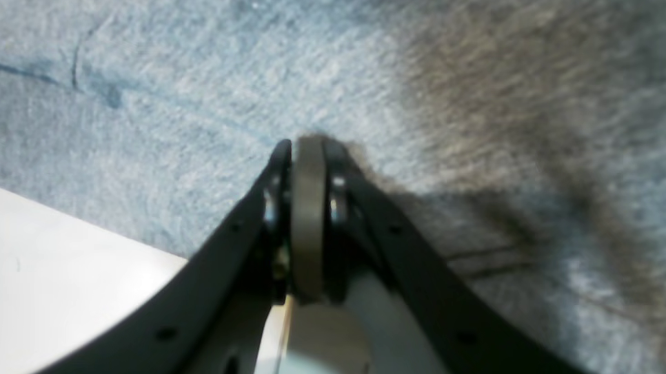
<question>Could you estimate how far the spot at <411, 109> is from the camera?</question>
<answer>0.108 m.</answer>
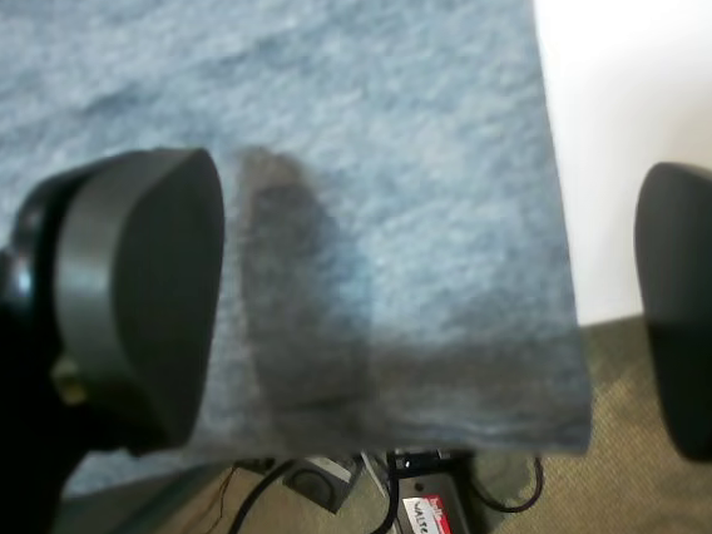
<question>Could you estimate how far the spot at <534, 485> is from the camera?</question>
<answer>0.881 m.</answer>
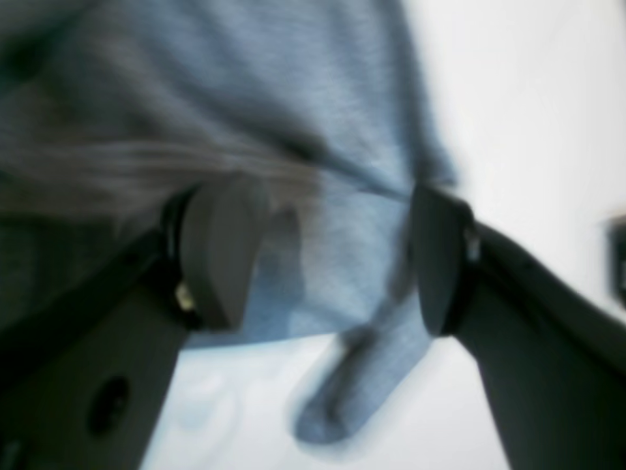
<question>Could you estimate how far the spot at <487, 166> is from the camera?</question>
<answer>0.237 m.</answer>
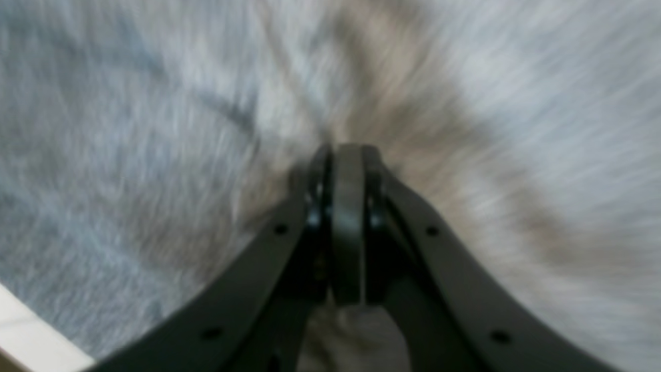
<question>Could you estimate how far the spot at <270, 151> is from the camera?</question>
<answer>0.142 m.</answer>
